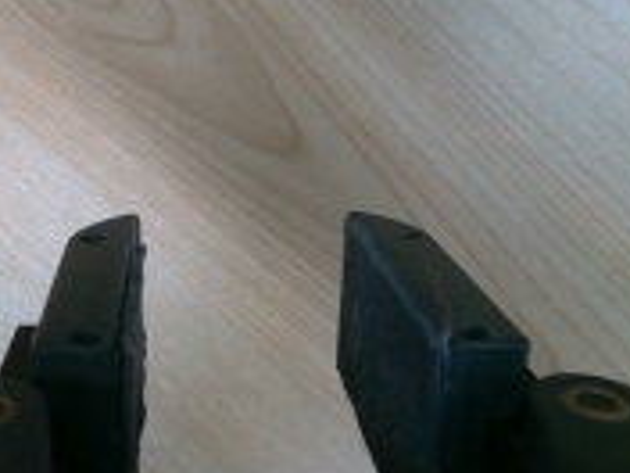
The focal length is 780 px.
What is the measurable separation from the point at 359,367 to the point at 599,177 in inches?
4.00

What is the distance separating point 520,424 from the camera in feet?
0.24

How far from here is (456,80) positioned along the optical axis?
17.3 cm

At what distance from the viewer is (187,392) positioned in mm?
175

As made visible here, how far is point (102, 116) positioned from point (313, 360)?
7.2cm

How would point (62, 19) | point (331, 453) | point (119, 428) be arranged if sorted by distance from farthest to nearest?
point (331, 453) → point (62, 19) → point (119, 428)

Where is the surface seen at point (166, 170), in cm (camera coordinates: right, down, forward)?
(-3.3, -1.5, 16.8)

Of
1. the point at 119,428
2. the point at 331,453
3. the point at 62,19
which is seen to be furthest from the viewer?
the point at 331,453

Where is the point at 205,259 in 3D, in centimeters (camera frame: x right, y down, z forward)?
(-2.5, 0.5, 17.2)

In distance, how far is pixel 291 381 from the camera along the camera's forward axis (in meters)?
0.18

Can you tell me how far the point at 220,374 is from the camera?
176 millimetres

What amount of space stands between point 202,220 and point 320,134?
0.03m

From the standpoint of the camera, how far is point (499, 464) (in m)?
0.08

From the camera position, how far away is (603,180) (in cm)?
18.0

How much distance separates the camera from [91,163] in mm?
166

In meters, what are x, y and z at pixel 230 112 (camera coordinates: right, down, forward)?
(-0.019, -0.027, 0.168)

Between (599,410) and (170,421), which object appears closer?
(599,410)

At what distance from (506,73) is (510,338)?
0.11m

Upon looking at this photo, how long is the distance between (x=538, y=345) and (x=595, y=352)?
0.041 ft

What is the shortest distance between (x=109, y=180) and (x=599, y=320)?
112 mm

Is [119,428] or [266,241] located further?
[266,241]

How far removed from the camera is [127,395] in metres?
0.07

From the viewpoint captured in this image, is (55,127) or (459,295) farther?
(55,127)
